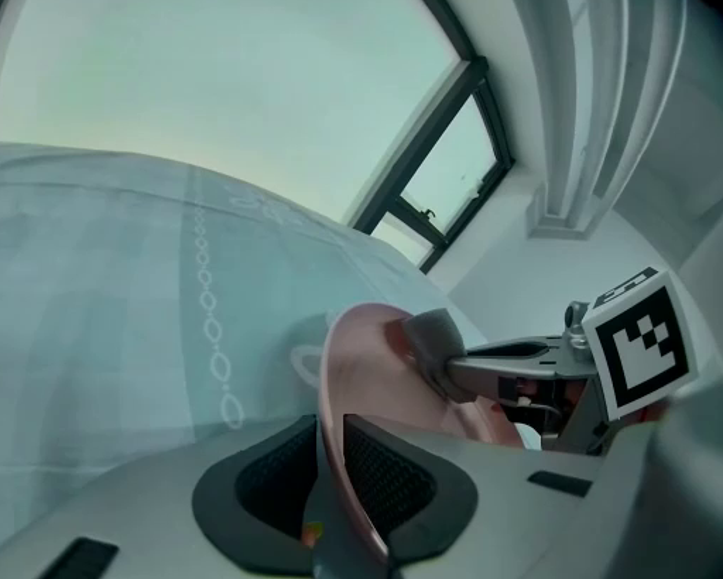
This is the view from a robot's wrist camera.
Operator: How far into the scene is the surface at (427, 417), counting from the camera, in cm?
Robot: 16.8 cm
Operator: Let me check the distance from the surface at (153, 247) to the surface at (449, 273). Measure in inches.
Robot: 68.4 in
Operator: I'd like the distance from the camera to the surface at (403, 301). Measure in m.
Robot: 0.386 m
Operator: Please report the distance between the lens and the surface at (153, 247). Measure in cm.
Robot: 12.5 cm
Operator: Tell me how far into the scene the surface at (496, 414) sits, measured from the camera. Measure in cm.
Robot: 20.0 cm
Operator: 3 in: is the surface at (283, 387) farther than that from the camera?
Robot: Yes
